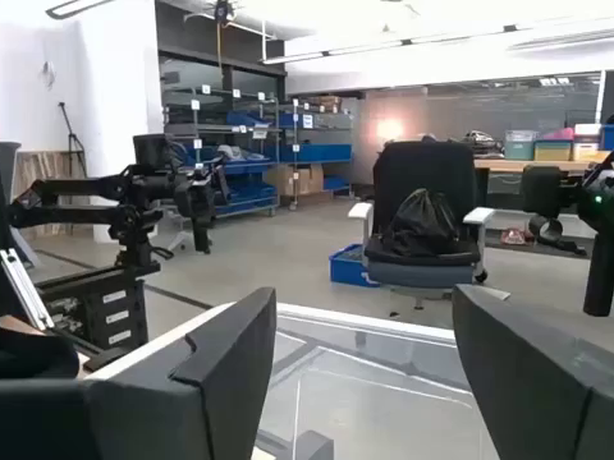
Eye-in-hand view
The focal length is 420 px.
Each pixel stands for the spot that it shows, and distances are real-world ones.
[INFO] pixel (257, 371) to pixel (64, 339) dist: 53.0 centimetres
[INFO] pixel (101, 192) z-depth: 81.7 centimetres
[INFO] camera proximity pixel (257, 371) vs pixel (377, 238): Pixel (257, 371)
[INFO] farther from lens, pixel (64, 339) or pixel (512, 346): Pixel (64, 339)
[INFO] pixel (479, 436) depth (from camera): 25.7 centimetres
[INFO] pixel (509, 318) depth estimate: 8.1 centimetres
